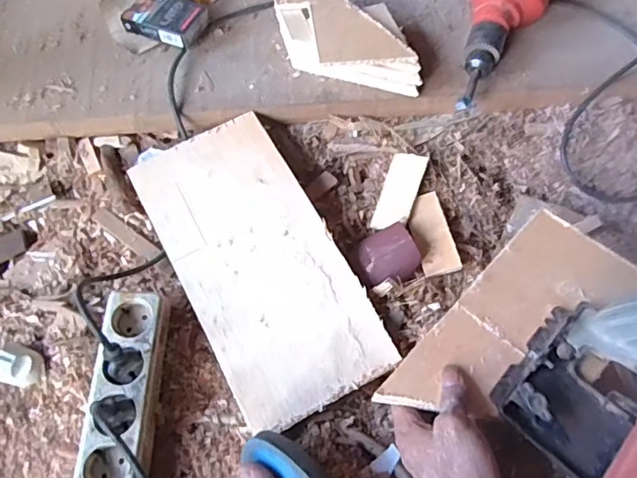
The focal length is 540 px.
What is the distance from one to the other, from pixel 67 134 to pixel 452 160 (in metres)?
0.45

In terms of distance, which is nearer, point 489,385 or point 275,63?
point 489,385

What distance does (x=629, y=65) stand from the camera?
645mm

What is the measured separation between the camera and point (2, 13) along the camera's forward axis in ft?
2.22

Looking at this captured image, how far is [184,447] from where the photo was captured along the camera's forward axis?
1.672 feet

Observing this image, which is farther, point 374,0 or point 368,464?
point 374,0

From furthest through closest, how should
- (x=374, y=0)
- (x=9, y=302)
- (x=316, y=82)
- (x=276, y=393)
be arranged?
(x=374, y=0), (x=316, y=82), (x=9, y=302), (x=276, y=393)

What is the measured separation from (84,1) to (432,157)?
484mm

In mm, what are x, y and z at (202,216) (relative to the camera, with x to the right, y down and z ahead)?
(-122, -23, 571)

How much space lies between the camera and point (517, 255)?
51.1 cm

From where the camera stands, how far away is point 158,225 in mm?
569

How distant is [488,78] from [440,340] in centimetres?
34.1

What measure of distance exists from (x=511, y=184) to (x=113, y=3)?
0.54 m

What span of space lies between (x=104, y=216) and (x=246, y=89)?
0.22 meters

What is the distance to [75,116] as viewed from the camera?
0.62 m

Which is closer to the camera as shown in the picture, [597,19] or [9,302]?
[9,302]

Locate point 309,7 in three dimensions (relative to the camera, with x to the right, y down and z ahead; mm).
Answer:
(-10, -270, 635)

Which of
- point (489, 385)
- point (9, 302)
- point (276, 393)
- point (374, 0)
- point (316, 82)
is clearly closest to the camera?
point (489, 385)

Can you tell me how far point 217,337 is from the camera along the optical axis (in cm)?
52.5

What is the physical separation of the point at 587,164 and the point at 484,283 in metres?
0.26

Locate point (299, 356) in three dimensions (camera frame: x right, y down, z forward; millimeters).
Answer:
(-18, 112, 518)

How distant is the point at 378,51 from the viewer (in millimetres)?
602

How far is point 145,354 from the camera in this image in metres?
0.51
